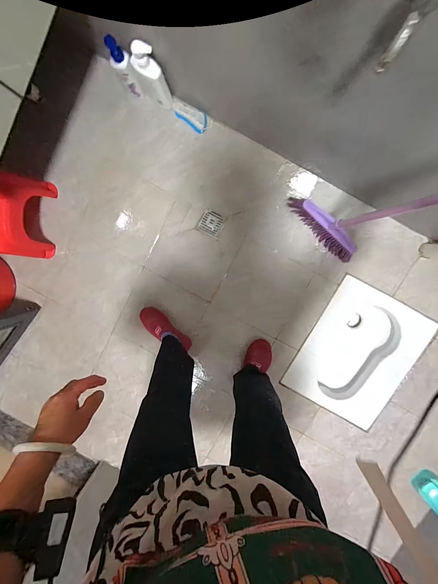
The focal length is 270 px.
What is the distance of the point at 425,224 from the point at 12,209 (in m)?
1.49

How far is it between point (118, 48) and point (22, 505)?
1.07 metres

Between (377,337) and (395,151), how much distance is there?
0.78 m

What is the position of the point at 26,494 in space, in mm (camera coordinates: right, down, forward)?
(-238, 250, 333)

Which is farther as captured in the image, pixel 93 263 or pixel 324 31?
pixel 93 263

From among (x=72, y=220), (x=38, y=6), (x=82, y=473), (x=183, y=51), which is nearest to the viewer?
(x=38, y=6)

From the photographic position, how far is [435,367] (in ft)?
3.35

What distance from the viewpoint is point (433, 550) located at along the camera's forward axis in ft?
3.39

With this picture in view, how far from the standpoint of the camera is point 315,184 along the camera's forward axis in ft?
3.18

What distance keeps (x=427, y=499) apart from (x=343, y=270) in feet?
3.20

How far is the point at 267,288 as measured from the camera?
3.490 feet

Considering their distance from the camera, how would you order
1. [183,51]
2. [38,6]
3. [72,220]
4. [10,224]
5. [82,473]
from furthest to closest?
[82,473] > [72,220] > [10,224] > [183,51] > [38,6]

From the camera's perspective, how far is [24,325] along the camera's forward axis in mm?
1166

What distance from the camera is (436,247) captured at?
983mm

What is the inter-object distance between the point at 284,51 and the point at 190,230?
2.088 feet

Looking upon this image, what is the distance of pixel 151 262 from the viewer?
1.10m

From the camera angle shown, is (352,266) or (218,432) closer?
(352,266)

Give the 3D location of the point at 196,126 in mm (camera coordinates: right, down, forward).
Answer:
(-82, -608, 991)

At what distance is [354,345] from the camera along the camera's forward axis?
124.6cm

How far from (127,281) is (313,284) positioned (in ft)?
2.45

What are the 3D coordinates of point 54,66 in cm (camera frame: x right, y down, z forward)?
(-56.3, -77.3, 92.3)

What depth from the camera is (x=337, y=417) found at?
1.13 metres
